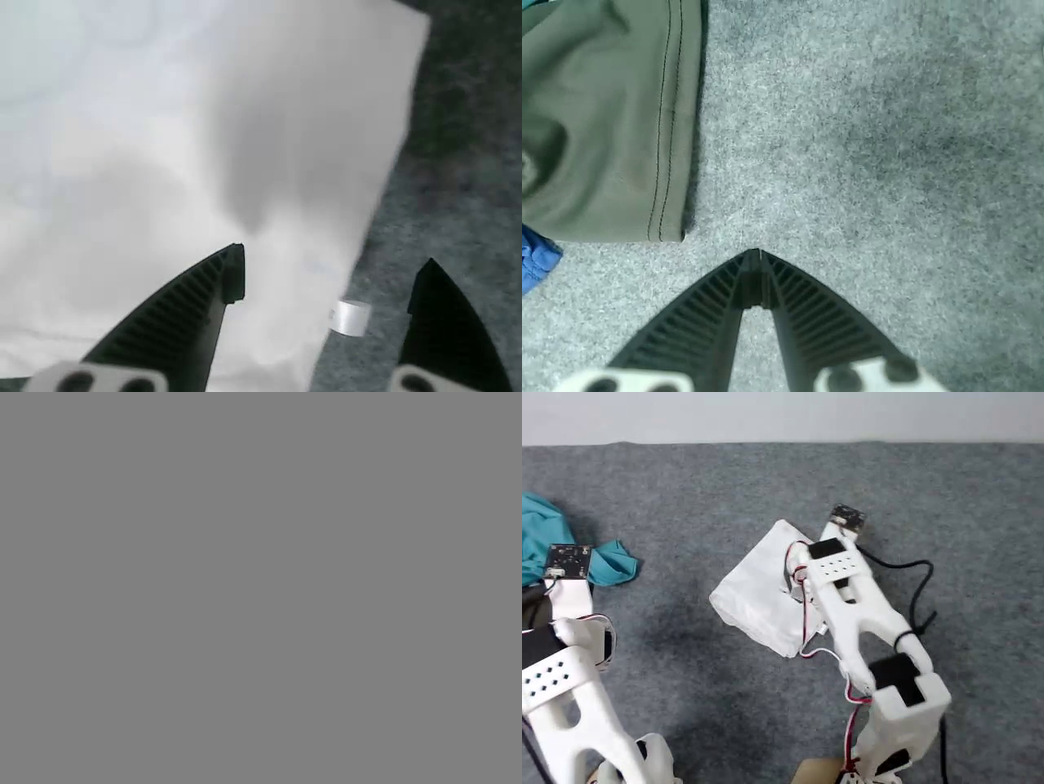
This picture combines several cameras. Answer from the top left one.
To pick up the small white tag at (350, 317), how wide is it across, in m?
I'd put it at 0.015 metres.
